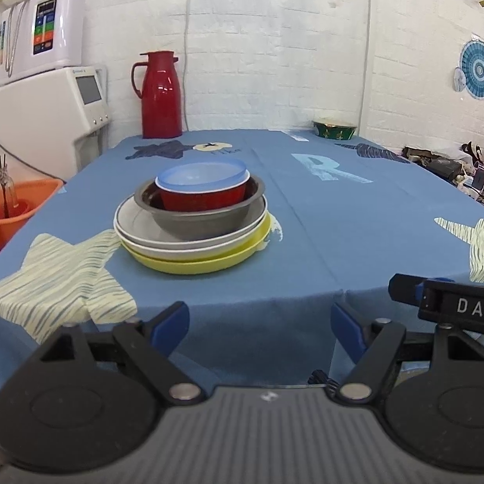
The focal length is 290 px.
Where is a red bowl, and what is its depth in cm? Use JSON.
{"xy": [181, 202], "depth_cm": 27.8}
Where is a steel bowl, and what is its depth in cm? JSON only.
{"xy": [220, 221], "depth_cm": 27.4}
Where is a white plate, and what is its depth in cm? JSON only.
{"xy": [135, 223], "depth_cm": 30.6}
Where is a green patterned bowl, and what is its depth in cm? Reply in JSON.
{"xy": [335, 129], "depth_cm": 90.6}
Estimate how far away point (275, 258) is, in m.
0.309
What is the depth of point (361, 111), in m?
1.040
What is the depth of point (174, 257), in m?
0.258
